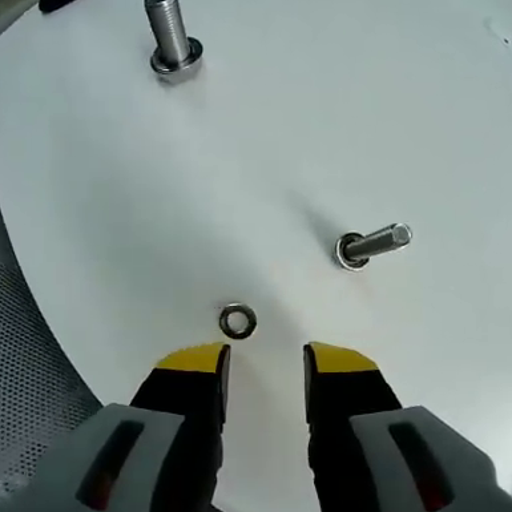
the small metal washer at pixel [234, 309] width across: 20 millimetres.
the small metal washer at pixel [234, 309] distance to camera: 149 millimetres.
